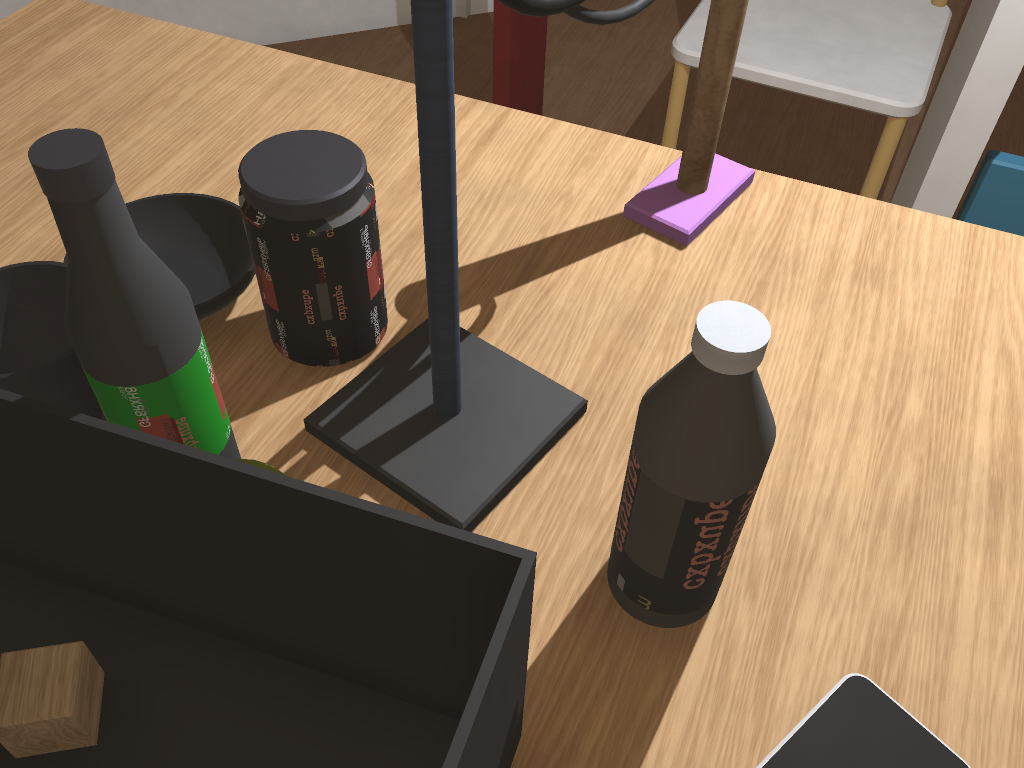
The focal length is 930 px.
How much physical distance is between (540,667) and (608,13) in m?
0.352

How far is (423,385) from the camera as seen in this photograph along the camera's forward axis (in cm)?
59.5

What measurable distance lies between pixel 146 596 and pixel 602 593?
242mm

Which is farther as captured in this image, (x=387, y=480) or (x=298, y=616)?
(x=387, y=480)

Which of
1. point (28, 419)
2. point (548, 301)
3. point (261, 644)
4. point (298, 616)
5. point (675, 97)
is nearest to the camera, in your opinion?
point (28, 419)

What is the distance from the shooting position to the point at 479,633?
387 millimetres

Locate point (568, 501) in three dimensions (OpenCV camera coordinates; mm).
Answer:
(34, 70, 556)

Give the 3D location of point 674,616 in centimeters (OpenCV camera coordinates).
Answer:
(8.6, 12.3, 49.3)

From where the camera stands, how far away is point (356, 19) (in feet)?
8.362

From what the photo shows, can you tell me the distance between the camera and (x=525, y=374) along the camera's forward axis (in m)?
0.604

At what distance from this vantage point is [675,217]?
0.718 meters

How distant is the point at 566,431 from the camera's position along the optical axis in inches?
23.15

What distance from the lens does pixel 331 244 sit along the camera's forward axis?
0.544m

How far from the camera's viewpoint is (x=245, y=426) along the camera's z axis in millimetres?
588

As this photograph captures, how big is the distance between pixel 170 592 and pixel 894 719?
36.7 cm

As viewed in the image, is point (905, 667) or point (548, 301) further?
point (548, 301)

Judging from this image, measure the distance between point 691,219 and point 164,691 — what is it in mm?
489
